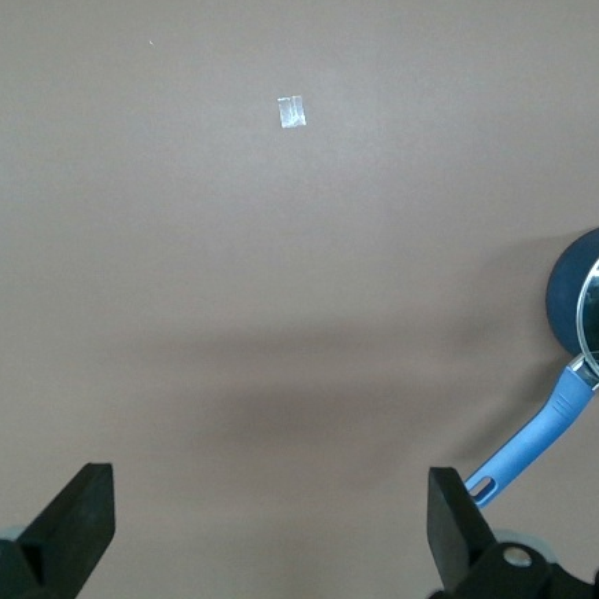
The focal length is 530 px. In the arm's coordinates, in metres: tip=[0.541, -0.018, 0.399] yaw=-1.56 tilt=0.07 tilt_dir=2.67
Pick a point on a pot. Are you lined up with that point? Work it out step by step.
Pot: at (570, 301)
Where the gripper would land: (308, 278)
Offset right in the picture: about 0.245 m
Offset up in the picture: about -0.016 m
Picture right, in the arm's axes = (cos(yaw), sin(yaw)) = (cos(-1.56), sin(-1.56)) = (0.011, -1.000)
Picture up, in the arm's axes = (-sin(yaw), cos(yaw)) = (1.000, 0.011)
Move = offset right * picture right + offset up * picture up = 0.245 * (0.011, -1.000) + (-0.016) * (1.000, 0.011) = (-0.013, -0.245) m
New position = tip + move = (0.541, -0.018) + (-0.013, -0.245) = (0.528, -0.263) m
Length of the move = sqrt((-0.013)^2 + (-0.245)^2) = 0.245 m
Lined up (within 0.02 m)? 0.245 >= 0.02, so no
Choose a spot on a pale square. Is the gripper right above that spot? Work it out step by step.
Pale square: at (290, 111)
Where the gripper would land: (308, 278)
Offset right in the picture: about -0.015 m
Offset up in the picture: about 0.172 m
Picture right, in the arm's axes = (cos(yaw), sin(yaw)) = (cos(-1.56), sin(-1.56)) = (0.011, -1.000)
Picture up, in the arm's axes = (-sin(yaw), cos(yaw)) = (1.000, 0.011)
Move = offset right * picture right + offset up * picture up = -0.015 * (0.011, -1.000) + 0.172 * (1.000, 0.011) = (0.172, 0.017) m
New position = tip + move = (0.541, -0.018) + (0.172, 0.017) = (0.713, -0.001) m
Length of the move = sqrt(0.172^2 + 0.017^2) = 0.173 m
Lined up (within 0.02 m)? 0.173 >= 0.02, so no
